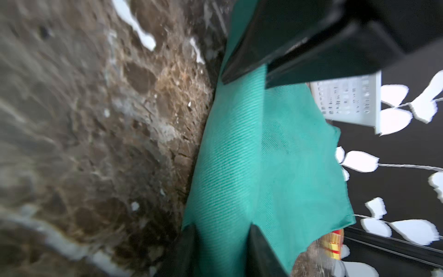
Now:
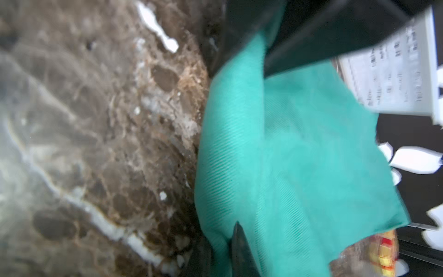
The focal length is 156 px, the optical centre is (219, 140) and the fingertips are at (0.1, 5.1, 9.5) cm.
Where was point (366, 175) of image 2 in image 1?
[327, 182]
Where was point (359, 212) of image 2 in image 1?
[320, 214]
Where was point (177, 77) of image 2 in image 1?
[154, 77]
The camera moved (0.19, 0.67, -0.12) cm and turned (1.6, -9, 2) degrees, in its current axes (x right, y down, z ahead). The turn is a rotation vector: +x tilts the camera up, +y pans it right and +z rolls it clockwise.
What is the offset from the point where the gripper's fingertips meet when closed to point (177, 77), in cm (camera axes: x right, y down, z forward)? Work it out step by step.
In image 1: (154, 77)
Lens distortion: small
Corrected for the turn = (154, 77) rotated by (-1.6, 9, -2) degrees = (180, 87)
Shift in y = 87 − 77 = 10 px
Pixels from centre = 87 − 140 = -53 px
Depth = (focal length × move down − pixels from centre × move ahead) / shift = (156 × 0.67 − (-53) × (-0.12)) / 10 = (104.52 − 6.36) / 10 = 98.16 / 10 = 9.8 cm
Right of the camera ≈ -2.7 cm
Down from the camera ≈ -3.8 cm
From the fingertips = (right, down, depth) − fingertips = (-2.7, -3.8, 9.8) − (0.1, 5.1, 9.5) = (-2.8, -8.9, 0.3) cm
Between the fingers? no
